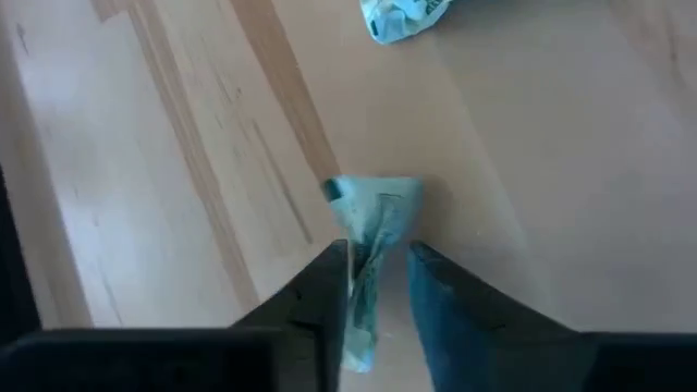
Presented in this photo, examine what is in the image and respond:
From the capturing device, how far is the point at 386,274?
0.350 ft

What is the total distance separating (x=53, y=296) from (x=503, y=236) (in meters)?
0.168

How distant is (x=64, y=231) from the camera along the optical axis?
138 mm

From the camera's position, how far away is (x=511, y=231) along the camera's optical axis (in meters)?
0.097

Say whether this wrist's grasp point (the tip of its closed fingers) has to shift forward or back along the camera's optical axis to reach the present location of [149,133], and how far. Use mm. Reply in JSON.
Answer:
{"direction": "forward", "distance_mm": 19}

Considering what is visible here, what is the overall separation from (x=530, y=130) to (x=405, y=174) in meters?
0.036

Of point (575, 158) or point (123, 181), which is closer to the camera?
point (575, 158)

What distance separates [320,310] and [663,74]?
103 mm

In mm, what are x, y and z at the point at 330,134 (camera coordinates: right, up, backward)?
(-6, 21, -111)

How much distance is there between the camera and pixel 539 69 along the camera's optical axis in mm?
96

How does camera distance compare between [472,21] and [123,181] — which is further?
[123,181]

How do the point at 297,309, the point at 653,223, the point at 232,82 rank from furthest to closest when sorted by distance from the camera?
the point at 232,82
the point at 653,223
the point at 297,309

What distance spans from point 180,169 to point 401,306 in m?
0.089

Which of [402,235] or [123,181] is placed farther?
[123,181]

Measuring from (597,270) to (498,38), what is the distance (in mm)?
69

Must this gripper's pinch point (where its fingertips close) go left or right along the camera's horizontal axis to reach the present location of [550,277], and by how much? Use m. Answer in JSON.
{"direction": "right", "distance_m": 0.044}

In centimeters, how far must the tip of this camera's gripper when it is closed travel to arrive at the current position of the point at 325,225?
2.1

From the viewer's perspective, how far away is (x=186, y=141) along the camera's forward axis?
125mm

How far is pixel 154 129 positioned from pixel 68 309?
0.260 feet

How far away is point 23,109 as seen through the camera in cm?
14.5

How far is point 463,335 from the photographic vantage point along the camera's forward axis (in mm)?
68

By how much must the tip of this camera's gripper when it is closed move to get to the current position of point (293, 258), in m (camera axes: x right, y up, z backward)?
(-0.029, 0.000, -0.004)

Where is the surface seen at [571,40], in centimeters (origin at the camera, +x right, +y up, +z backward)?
(6.0, 4.3, -9.5)

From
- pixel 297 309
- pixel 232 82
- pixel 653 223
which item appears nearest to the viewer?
pixel 297 309

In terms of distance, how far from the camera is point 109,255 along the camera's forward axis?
0.132 metres

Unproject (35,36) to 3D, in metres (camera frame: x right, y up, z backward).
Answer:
(-0.130, 0.067, -0.144)

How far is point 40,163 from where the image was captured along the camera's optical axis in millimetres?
142
